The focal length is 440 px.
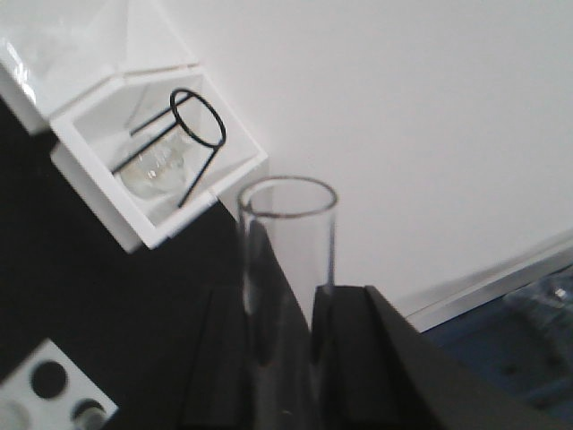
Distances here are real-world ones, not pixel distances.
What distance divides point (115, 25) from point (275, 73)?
9.15 inches

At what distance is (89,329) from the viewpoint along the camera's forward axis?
1.403 feet

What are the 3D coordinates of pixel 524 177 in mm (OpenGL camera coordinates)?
(300, 29, -563)

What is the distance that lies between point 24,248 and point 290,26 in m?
0.396

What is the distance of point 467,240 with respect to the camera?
1.994 feet

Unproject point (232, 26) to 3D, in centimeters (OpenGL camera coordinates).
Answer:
(-7.1, 23.0, -58.8)

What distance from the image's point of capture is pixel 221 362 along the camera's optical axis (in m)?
0.085

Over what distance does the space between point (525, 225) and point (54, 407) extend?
55.6 cm

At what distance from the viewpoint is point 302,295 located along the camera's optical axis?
103 mm

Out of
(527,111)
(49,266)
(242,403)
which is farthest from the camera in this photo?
(527,111)

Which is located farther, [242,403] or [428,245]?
[428,245]

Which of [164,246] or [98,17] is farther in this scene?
[98,17]

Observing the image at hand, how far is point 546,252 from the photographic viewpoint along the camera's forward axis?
1.882 feet

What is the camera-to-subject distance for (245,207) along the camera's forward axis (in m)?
0.107

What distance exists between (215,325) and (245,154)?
55.0 centimetres

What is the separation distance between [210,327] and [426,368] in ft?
0.147

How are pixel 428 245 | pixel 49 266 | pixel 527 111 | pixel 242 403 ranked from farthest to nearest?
pixel 428 245
pixel 527 111
pixel 49 266
pixel 242 403

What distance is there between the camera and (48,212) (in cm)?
46.5

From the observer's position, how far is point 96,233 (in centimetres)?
49.6

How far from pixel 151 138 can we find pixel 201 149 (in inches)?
2.74

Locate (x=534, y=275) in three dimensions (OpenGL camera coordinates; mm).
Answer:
(311, -94, -561)

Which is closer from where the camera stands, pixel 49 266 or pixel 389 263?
pixel 49 266

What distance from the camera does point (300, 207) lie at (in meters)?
0.107
